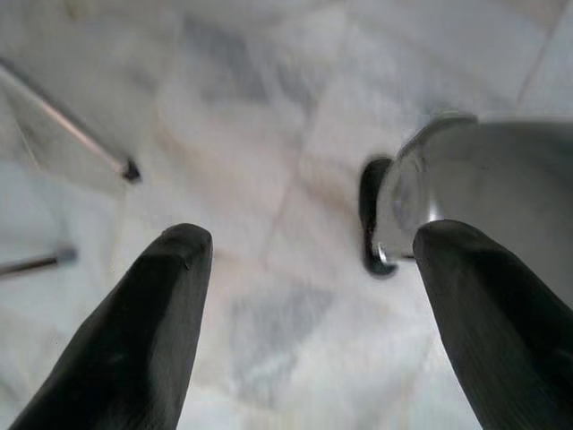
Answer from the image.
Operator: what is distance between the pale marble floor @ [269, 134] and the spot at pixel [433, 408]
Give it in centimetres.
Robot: approximately 55 centimetres
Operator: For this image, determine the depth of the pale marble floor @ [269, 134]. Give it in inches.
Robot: approximately 24 inches
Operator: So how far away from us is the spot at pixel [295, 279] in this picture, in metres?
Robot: approximately 0.62 metres
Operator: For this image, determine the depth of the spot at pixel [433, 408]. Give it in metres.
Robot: approximately 0.61 metres
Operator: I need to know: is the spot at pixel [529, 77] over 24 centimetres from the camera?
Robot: yes
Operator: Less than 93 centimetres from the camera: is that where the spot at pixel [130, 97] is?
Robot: yes
